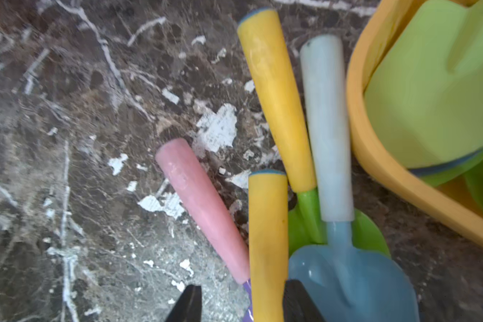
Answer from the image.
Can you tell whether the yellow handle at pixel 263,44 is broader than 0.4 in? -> Yes.
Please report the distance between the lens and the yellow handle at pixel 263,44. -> 135 mm.
